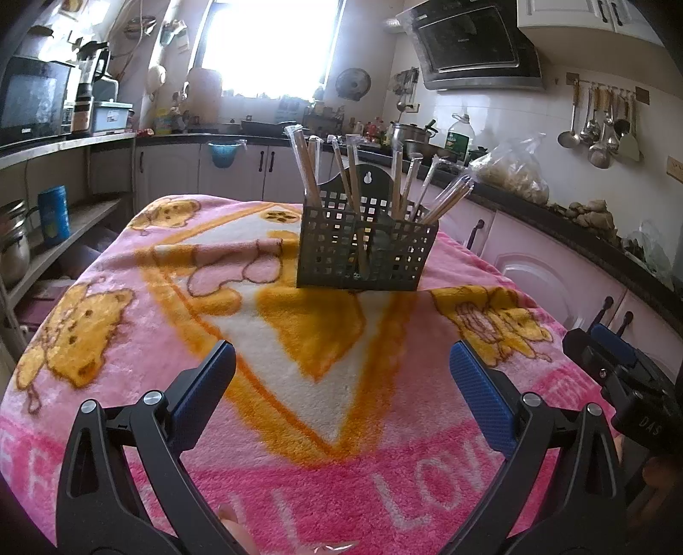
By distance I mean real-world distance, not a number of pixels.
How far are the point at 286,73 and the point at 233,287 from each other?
2111mm

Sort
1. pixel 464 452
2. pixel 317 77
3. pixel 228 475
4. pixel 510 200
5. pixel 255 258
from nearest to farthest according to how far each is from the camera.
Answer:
pixel 228 475, pixel 464 452, pixel 255 258, pixel 510 200, pixel 317 77

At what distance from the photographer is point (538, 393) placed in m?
0.215

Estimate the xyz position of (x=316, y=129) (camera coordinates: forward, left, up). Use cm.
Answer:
(183.0, 19.2, 111.4)

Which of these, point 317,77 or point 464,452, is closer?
point 464,452

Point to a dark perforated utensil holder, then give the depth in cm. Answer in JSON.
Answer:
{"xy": [364, 252], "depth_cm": 33.2}

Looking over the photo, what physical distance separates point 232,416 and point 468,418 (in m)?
0.198

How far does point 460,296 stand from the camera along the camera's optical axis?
367mm

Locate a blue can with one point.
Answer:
(53, 214)

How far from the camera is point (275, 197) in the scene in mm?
1546

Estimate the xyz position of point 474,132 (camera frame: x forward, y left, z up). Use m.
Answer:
(1.109, -0.696, 0.728)

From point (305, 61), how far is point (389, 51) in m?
0.750

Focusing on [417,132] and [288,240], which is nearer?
[288,240]

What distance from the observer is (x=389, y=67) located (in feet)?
5.801

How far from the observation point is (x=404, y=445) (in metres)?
0.164

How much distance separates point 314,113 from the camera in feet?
5.824

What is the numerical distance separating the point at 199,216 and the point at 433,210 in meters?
0.467

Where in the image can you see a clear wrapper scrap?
(333,547)

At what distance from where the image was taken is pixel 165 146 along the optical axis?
1132 millimetres

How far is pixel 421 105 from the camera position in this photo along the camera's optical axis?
60.38 inches
